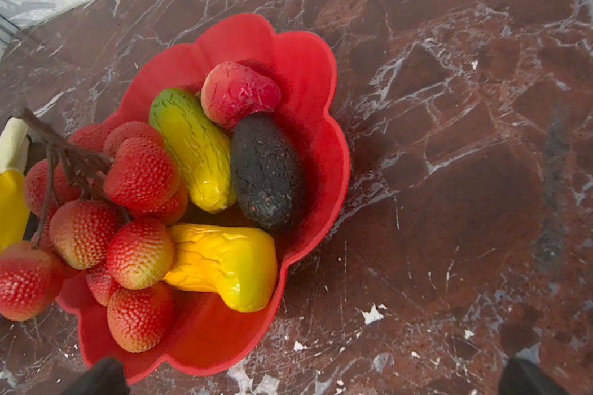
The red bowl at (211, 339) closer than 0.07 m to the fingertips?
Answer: No.
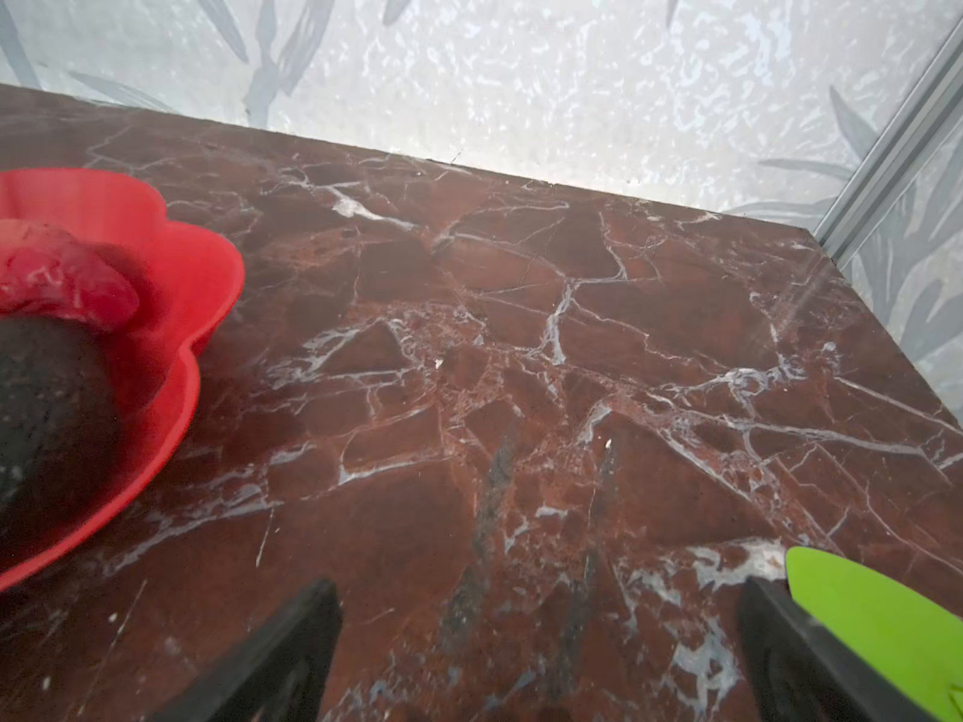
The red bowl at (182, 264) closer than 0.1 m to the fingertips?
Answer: No.
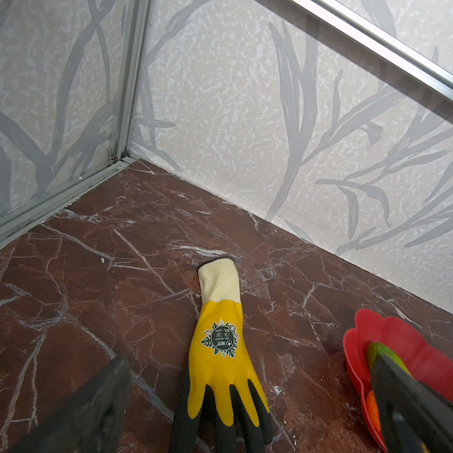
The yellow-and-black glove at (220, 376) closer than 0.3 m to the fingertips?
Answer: Yes.
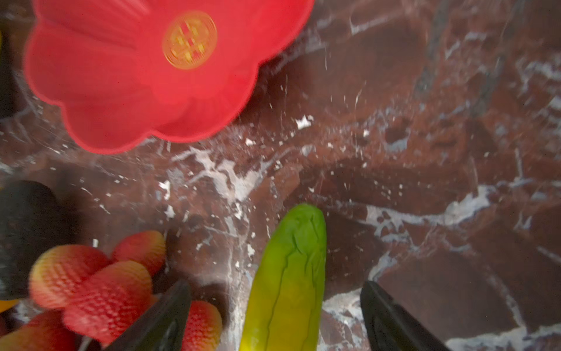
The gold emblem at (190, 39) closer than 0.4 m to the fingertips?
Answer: Yes.
